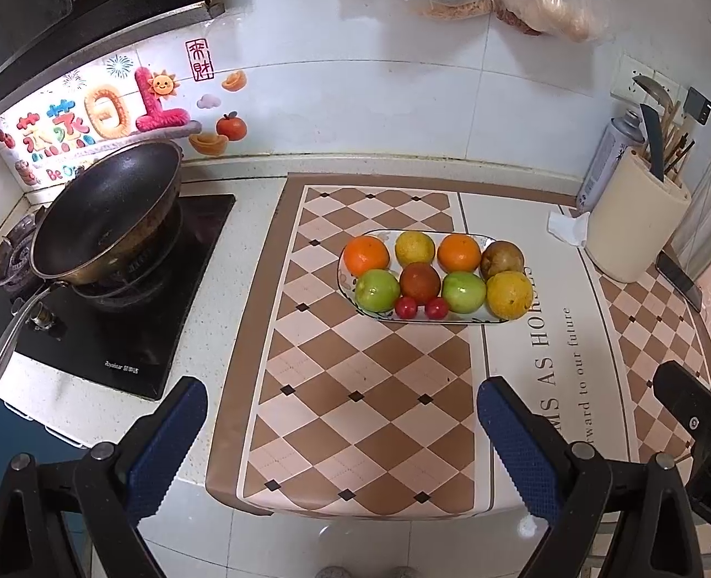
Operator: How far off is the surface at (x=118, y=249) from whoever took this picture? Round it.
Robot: 35 cm
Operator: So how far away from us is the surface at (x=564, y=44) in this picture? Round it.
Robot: 37 cm
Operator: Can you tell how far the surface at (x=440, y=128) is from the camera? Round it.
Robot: 55 cm
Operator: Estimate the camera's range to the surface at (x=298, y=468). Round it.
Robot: 34 cm
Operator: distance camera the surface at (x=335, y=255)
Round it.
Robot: 52 cm
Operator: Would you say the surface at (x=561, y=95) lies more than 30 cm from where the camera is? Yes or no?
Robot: yes
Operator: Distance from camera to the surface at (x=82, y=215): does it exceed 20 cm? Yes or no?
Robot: yes
